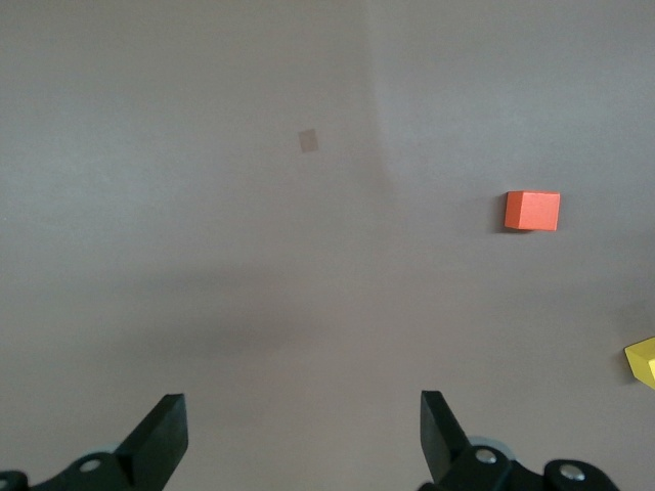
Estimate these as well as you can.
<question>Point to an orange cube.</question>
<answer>(532, 211)</answer>
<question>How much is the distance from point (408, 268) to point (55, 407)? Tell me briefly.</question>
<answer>approx 23.1 inches</answer>
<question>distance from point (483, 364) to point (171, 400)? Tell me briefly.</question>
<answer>Approximately 20.9 inches.</answer>
